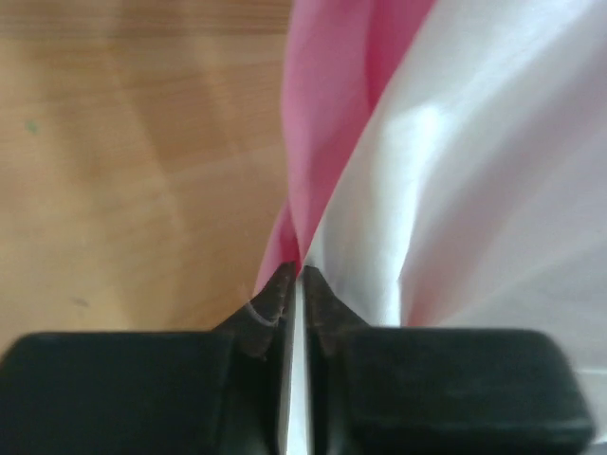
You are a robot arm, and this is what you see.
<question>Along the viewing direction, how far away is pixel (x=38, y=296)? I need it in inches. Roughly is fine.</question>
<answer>6 in</answer>
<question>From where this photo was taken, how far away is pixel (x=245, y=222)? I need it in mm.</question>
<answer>232 mm</answer>
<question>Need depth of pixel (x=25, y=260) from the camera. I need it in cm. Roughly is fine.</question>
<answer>16 cm</answer>
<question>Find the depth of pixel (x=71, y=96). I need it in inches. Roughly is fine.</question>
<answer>7 in</answer>
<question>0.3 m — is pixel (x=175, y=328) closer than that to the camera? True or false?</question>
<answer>true</answer>
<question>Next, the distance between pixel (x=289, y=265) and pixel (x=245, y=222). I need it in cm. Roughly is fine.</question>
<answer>10 cm</answer>
